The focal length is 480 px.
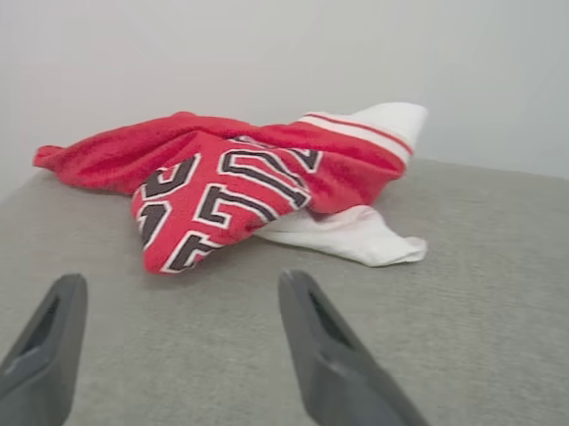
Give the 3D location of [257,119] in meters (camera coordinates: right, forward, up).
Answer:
(-0.037, 0.657, 0.126)

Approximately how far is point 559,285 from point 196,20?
48.2 cm

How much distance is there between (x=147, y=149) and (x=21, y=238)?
12.1 cm

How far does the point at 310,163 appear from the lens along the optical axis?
318mm

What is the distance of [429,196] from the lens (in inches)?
16.53

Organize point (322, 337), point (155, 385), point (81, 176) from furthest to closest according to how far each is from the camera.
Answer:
point (81, 176) → point (155, 385) → point (322, 337)

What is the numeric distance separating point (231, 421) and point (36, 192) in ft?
0.959

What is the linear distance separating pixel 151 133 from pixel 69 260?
0.120 m

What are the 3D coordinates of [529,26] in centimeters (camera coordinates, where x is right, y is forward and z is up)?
(26.0, 58.1, 20.3)

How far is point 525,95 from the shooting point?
61.6 cm

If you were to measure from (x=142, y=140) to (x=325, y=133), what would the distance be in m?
0.142

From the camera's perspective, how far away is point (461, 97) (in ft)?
2.039

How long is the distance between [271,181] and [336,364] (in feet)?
0.716

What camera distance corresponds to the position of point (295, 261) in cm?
32.8

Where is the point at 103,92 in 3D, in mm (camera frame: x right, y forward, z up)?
(-257, 661, 174)

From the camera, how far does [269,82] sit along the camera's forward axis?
0.632 metres

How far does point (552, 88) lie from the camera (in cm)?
61.0

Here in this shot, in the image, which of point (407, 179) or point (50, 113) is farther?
point (50, 113)

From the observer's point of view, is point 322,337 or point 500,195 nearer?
point 322,337

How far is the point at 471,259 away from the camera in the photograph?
34.2cm

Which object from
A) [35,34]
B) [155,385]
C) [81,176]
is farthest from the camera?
[35,34]

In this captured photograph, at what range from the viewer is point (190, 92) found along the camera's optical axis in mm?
649

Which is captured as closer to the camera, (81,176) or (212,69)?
(81,176)
